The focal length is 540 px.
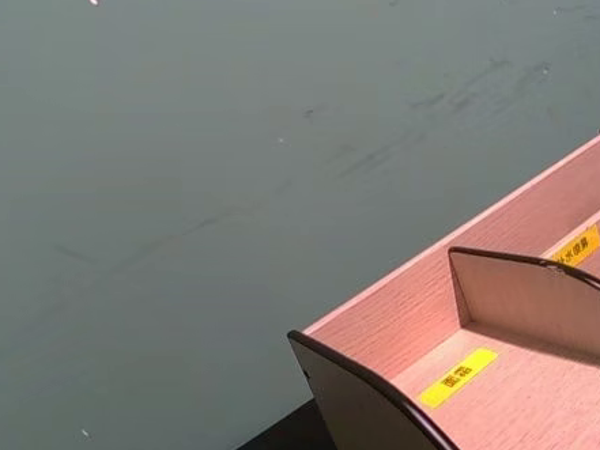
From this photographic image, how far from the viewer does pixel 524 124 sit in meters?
0.51

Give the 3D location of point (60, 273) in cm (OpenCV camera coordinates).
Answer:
(-16.8, 3.4, 36.9)

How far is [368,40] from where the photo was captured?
0.43 metres

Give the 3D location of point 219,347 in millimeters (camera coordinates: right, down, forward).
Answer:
(-64, 97, 428)

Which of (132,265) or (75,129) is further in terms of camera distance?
(132,265)

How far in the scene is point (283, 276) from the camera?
17.29 inches

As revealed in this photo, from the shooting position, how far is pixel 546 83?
0.52m

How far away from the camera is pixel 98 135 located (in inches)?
14.25

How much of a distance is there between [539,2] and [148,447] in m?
0.52

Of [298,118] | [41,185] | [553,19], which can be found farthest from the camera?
[553,19]

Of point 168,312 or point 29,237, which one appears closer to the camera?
point 29,237

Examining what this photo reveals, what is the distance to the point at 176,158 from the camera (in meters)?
0.39

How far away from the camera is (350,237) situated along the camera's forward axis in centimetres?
45.8

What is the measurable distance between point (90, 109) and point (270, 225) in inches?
6.26

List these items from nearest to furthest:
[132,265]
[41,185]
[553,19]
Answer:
[41,185], [132,265], [553,19]

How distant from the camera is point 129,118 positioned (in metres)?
0.37

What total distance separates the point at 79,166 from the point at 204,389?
20.0 centimetres

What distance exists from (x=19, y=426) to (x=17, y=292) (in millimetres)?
99

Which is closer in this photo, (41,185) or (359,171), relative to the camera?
(41,185)

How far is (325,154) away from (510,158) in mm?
195

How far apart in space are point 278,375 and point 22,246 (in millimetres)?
226

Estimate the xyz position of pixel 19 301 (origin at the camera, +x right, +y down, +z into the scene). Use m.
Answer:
(-0.194, 0.053, 0.361)

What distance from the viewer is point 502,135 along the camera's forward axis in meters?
0.51
